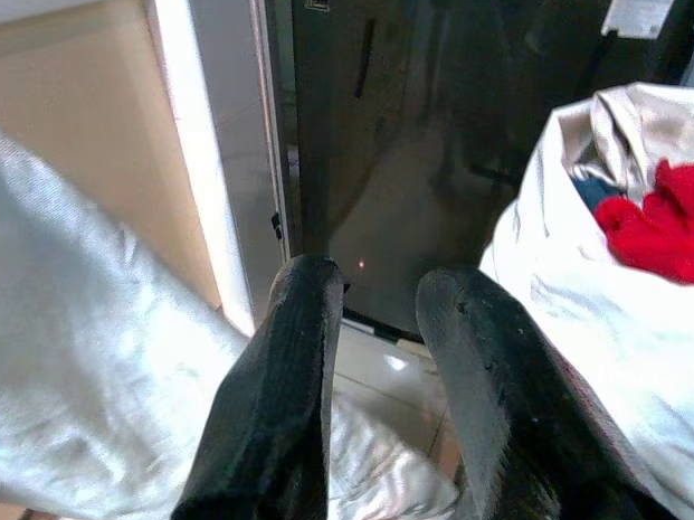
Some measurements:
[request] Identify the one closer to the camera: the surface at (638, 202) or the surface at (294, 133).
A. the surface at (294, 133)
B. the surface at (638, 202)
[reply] B. the surface at (638, 202)
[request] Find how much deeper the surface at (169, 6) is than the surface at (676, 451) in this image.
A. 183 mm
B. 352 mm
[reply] B. 352 mm
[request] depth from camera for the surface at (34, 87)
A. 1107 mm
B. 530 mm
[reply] B. 530 mm
